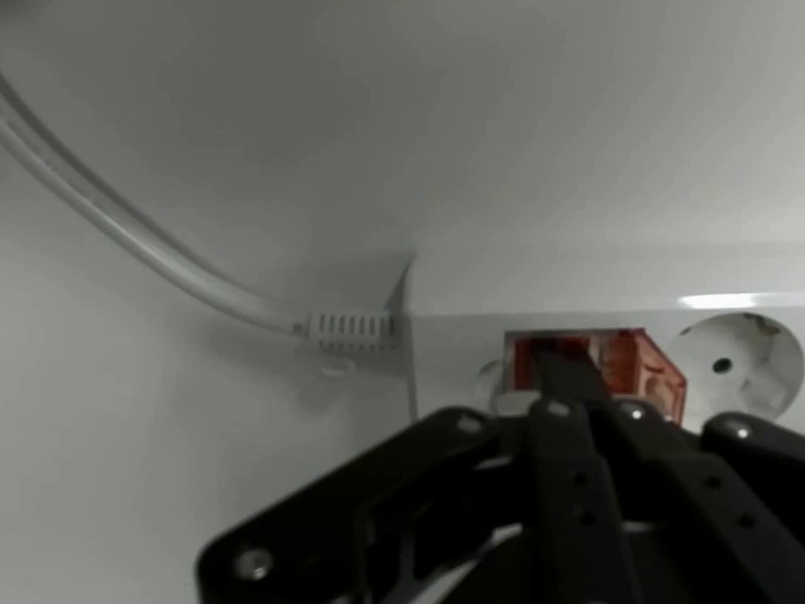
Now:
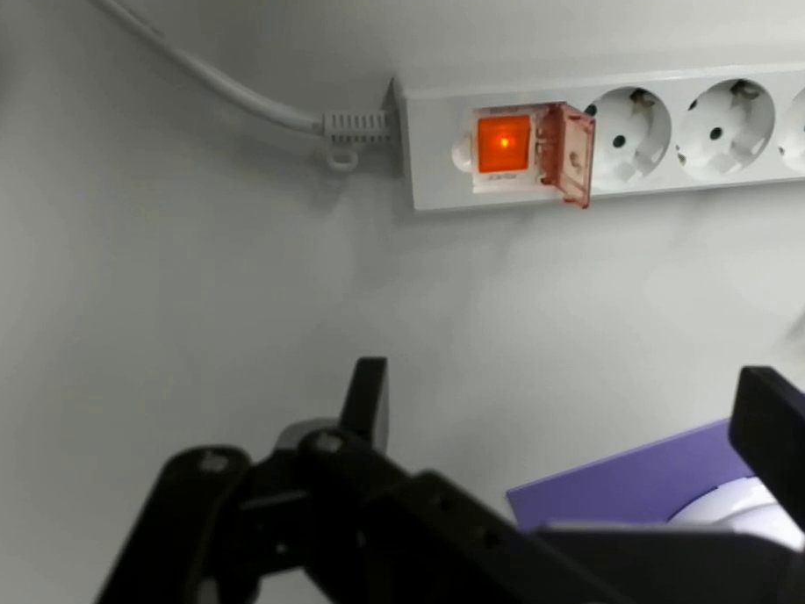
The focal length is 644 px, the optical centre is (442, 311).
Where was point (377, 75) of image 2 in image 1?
[394, 256]
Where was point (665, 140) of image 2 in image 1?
[794, 381]
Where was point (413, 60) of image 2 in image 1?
[437, 240]
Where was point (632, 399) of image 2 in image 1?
out of view
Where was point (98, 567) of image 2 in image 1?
out of view
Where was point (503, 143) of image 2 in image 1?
hidden
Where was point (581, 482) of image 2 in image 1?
out of view
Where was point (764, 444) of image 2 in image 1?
on the gripper
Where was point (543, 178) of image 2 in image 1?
hidden
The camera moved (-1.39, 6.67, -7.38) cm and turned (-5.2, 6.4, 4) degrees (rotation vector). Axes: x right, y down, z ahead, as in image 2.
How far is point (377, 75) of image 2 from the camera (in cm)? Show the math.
Match in image 1: (394, 256)
Lens distortion: small
With the camera's turn undone = (394, 256) rotated by (5.2, -6.4, -4) degrees = (314, 201)
Parallax in y = 201 − 75 = 126 px
Pixels from centre = 201 − 311 = -110 px
Depth = (focal length × move down − pixels from centre × move ahead) ÷ parallax = (644 × 6.67 − (-110) × (-7.38)) ÷ 126 = (4295.48 − 811.8) ÷ 126 = 3483.68 ÷ 126 = 27.6 cm
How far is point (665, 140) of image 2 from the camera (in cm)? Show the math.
Match in image 1: (794, 381)
Lens distortion: small
With the camera's turn undone = (794, 381) rotated by (5.2, -6.4, -4) degrees = (706, 299)
Parallax in y = 299 − 140 = 159 px
Pixels from centre = 299 − 311 = -12 px
Depth = (focal length × move down − pixels from centre × move ahead) ÷ parallax = (644 × 6.67 − (-12) × (-7.38)) ÷ 159 = (4295.48 − 88.56) ÷ 159 = 4206.92 ÷ 159 = 26.5 cm
